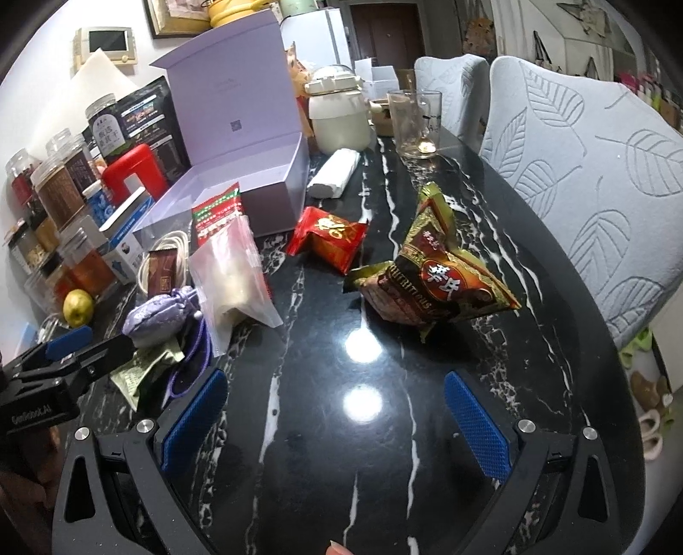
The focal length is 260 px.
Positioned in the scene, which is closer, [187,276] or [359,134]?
[187,276]

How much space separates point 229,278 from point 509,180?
424 millimetres

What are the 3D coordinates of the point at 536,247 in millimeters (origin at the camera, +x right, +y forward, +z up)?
(197, 201, 43)

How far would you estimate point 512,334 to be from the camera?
152mm

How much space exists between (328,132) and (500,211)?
28.9cm

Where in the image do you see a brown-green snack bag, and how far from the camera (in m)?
[431, 273], 0.124 m

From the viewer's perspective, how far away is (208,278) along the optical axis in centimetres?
19.8

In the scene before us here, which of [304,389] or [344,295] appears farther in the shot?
[344,295]

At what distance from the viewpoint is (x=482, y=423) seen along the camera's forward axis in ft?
0.23

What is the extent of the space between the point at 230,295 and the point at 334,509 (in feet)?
0.53

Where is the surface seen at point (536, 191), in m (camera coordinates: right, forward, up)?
(0.287, 0.275, 0.144)

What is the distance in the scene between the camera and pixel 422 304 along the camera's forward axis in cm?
13.5

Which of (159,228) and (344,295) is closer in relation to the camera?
(344,295)

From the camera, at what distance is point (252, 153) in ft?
1.33

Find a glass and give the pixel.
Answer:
[414, 124]

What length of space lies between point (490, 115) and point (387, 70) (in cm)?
47.5

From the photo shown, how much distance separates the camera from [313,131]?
0.40 meters

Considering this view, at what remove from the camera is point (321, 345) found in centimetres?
17.7

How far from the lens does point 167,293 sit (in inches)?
8.53

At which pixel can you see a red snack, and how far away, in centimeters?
(327,237), 21.2 centimeters

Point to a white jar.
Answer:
[337, 115]
